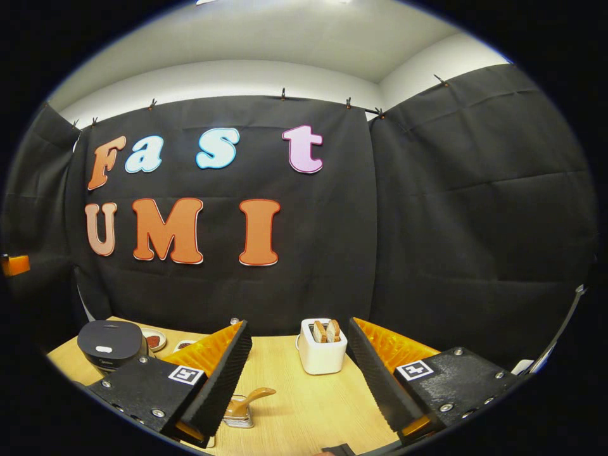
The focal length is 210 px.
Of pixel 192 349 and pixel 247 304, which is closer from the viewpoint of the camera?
pixel 192 349

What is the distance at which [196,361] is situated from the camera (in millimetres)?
79

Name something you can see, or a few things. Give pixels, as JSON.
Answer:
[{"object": "round black rice cooker", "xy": [109, 345]}]

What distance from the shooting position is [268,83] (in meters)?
0.937

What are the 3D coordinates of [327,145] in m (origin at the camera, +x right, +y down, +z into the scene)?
(0.121, -0.479, 0.955)

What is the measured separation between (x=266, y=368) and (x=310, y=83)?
1761 mm

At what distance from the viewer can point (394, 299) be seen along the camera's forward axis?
2.718ft

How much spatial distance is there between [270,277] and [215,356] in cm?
80.3

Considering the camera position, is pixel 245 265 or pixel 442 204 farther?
pixel 245 265

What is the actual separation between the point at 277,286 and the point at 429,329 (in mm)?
708

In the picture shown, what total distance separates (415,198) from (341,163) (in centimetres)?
40.8

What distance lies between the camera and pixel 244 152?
851 mm

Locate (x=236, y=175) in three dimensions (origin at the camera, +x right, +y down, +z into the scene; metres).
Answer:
(-0.296, -0.264, 0.837)

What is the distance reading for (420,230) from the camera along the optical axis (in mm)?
753

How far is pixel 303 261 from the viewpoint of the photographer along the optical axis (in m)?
0.905

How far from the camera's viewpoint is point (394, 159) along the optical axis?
2.967 ft

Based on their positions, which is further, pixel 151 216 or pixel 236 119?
pixel 236 119

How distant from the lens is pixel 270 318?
865 mm
